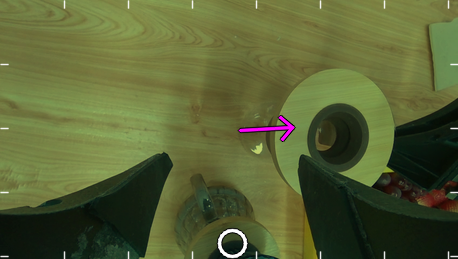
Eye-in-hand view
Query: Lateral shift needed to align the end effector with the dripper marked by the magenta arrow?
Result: right 5 centimeters
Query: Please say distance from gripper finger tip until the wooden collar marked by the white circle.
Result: 12 centimeters
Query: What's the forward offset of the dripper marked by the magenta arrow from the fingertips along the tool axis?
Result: 4 centimeters
